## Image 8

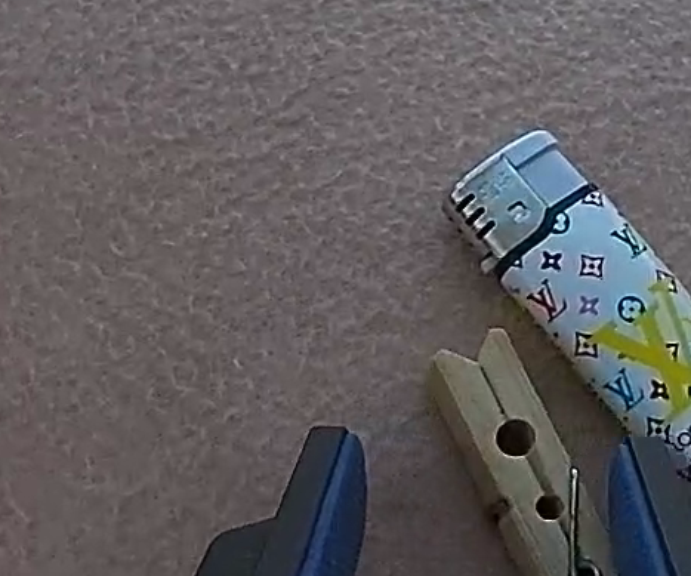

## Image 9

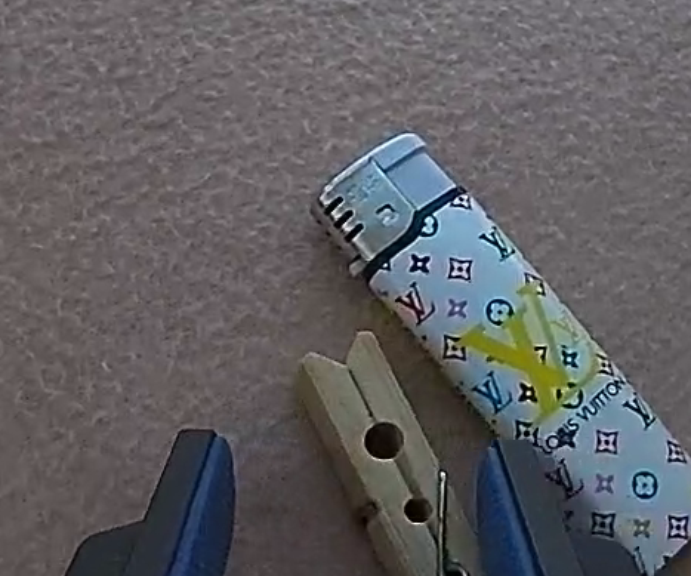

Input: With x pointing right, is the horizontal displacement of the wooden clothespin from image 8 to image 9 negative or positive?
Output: negative
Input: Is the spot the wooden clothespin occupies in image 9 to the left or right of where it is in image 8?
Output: left
